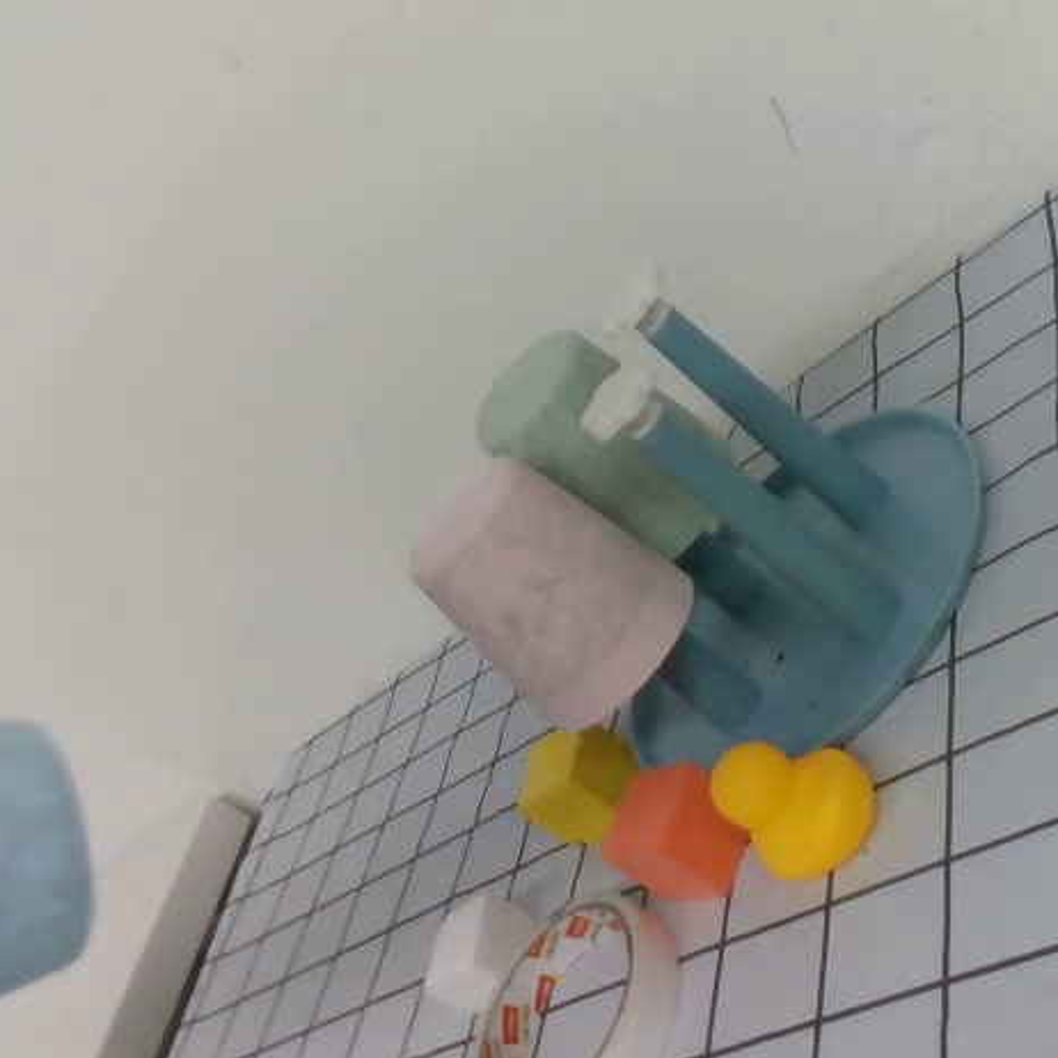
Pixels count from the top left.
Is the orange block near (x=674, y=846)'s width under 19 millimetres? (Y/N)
N
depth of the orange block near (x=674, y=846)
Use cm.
The depth is 40.4 centimetres.
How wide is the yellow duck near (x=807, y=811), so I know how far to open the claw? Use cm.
4.3 centimetres wide.
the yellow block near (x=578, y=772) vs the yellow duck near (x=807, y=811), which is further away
The more distant is the yellow block.
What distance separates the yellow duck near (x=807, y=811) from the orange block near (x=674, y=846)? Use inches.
Straight line: 1.8 inches.
